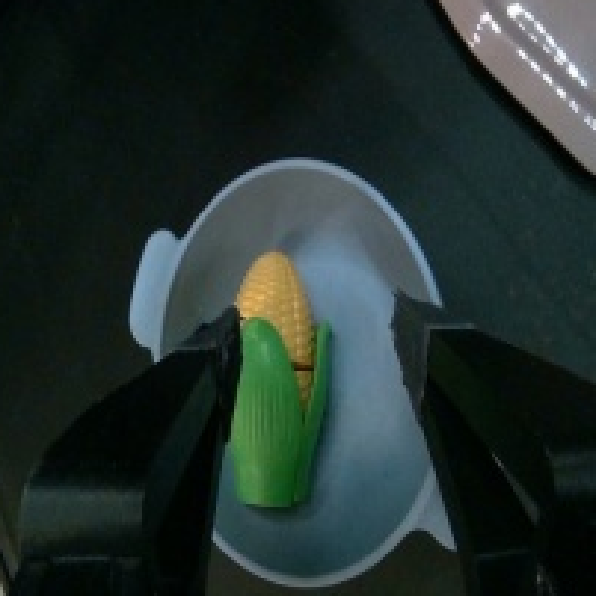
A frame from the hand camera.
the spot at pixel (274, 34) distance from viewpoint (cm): 25.5
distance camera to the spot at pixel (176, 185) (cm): 27.4
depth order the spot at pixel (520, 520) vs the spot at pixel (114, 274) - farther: spot at pixel (114, 274)
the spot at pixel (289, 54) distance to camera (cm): 25.0
